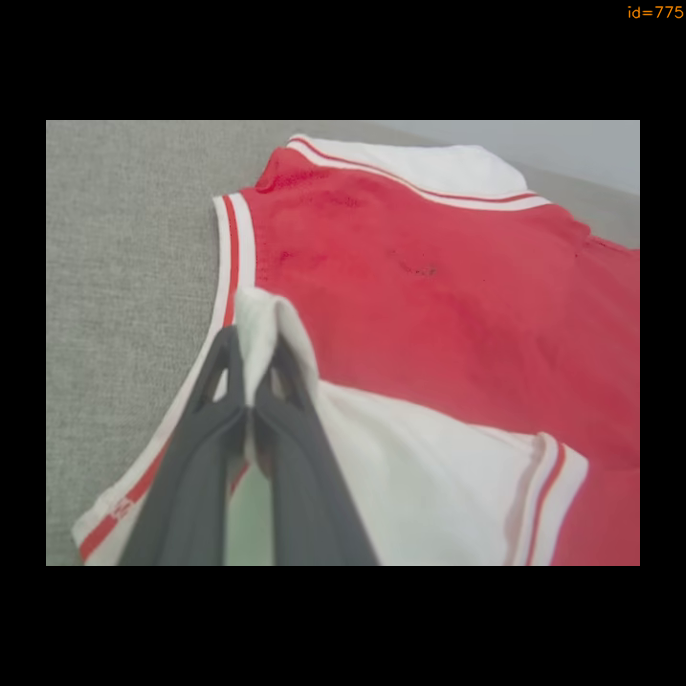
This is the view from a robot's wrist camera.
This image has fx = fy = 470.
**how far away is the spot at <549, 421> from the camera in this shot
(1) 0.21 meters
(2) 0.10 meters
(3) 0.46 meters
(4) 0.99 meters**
(1) 0.21 meters

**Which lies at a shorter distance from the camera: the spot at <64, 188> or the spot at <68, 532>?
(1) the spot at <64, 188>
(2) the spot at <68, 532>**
(2) the spot at <68, 532>

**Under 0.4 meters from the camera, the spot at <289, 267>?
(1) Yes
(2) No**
(1) Yes

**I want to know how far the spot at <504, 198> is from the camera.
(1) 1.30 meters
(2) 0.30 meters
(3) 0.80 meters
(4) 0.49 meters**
(2) 0.30 meters

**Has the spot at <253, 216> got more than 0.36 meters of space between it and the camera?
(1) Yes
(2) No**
(2) No

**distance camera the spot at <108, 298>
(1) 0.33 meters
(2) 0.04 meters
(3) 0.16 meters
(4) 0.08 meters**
(3) 0.16 meters

